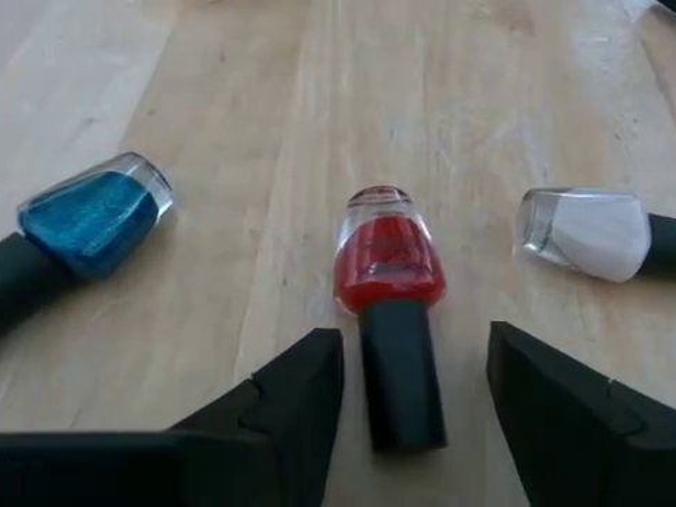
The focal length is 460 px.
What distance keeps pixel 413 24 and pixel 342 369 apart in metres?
0.140

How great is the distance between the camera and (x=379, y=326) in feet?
0.323

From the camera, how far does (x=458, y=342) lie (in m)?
0.109

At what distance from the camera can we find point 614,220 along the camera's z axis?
11.0cm

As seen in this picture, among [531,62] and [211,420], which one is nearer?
[211,420]

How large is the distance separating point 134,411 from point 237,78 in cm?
10.7

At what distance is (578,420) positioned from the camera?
0.212ft

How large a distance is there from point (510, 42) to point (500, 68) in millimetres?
16

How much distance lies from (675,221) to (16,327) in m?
0.165

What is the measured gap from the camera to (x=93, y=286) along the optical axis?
0.114 m

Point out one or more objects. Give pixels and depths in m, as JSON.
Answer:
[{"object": "red bottle", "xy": [390, 268], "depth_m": 0.103}]

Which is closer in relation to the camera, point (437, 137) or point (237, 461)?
point (237, 461)

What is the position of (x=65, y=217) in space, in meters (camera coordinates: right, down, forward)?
(-0.060, -0.008, 0.105)

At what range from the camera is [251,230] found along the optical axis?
12.3cm

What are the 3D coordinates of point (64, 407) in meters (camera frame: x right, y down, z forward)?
(-0.058, 0.033, 0.100)

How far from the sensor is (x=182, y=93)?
149mm

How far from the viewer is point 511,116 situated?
15.4 cm

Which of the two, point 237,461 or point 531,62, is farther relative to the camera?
point 531,62
